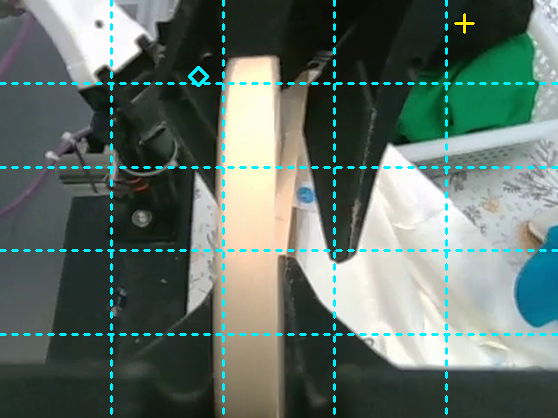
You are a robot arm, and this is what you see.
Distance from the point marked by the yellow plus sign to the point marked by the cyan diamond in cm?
About 33.6 cm
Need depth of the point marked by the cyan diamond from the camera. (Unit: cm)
About 20.2 cm
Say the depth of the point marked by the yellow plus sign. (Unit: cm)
About 46.1 cm
